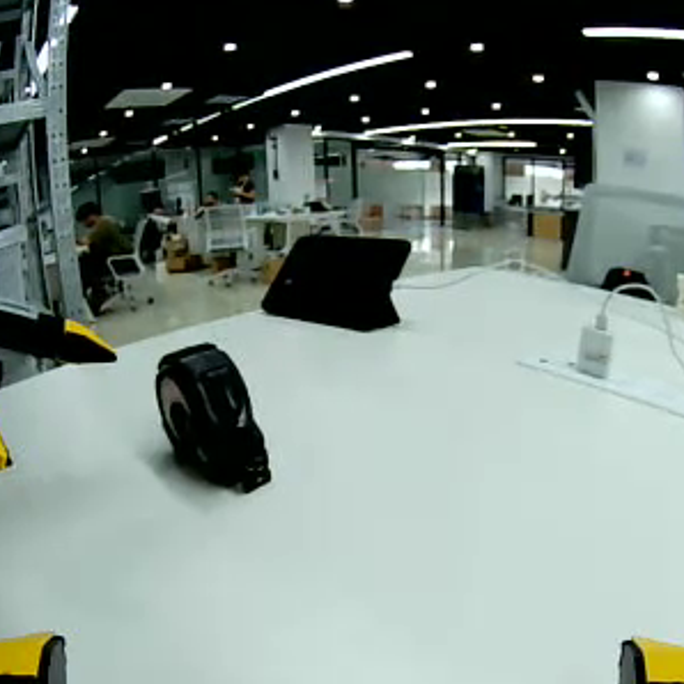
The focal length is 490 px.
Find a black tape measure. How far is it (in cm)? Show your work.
Location: (203, 395)
Opposite edges: (184, 350), (231, 485)
Span in the image = sqrt((231 - 184)^2 + (485 - 350)^2) = 143 px
Real span: about 9.8 cm
Depth = focal length * real span / span in the image = 490 * 9.8 / 143 = 33.6 cm
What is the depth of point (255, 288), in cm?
423.0
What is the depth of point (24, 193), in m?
1.24
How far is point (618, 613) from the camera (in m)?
0.20
